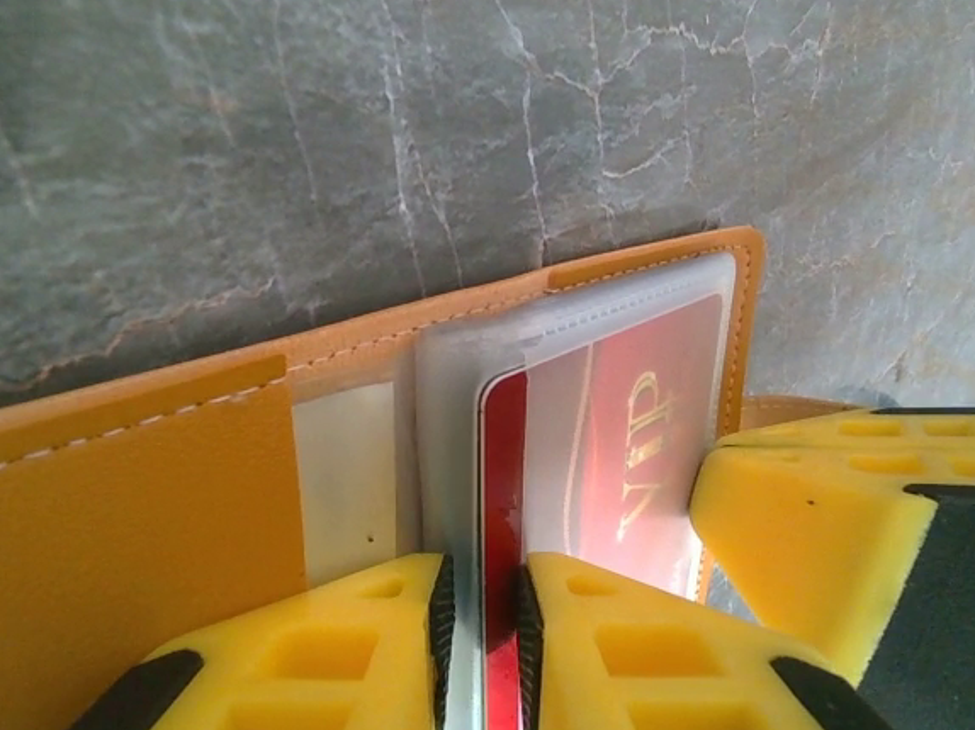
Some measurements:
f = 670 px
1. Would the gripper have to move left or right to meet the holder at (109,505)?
left
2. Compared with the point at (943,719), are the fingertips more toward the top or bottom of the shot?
top
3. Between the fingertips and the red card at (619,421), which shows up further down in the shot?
the fingertips
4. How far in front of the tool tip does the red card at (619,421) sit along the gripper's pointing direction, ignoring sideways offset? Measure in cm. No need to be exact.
2
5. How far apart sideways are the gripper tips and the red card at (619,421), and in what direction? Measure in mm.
right 21
